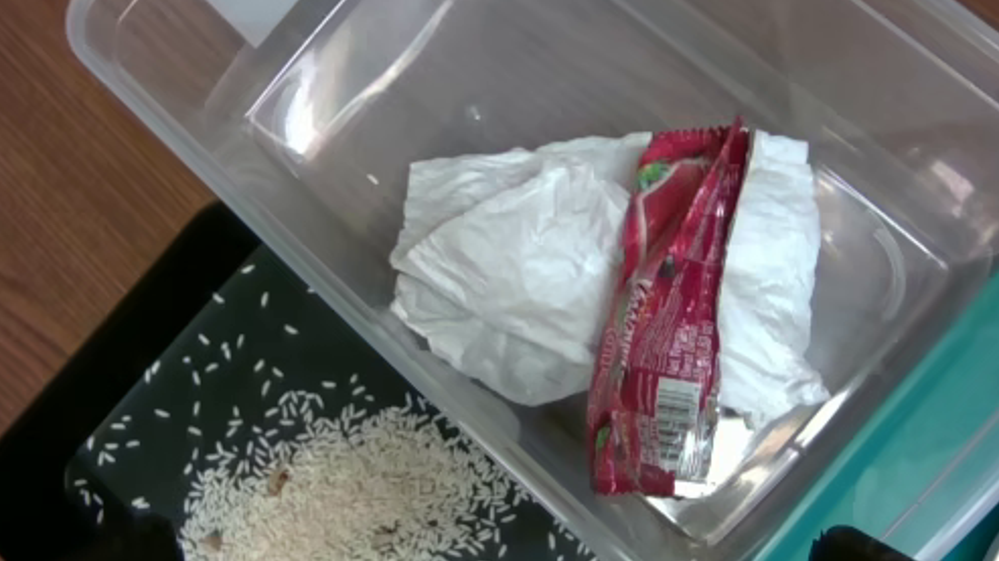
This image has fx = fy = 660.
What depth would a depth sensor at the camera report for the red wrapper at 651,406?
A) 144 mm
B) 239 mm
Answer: B)
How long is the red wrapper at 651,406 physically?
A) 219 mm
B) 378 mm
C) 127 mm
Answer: C)
